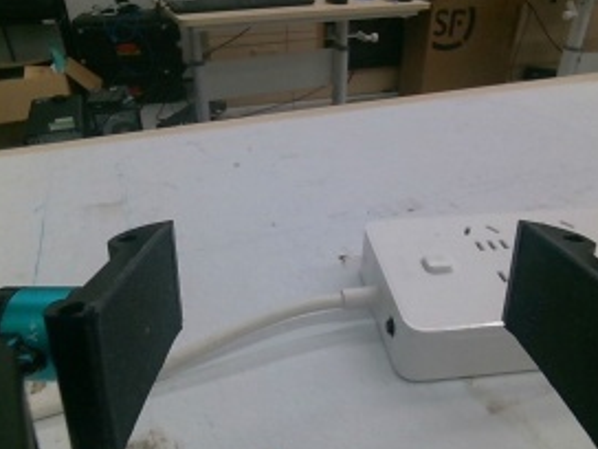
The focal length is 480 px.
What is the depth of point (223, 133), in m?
0.455
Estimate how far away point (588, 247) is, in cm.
9.2
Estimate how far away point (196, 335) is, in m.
0.230
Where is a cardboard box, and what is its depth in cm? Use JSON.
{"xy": [458, 36], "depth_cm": 247.5}
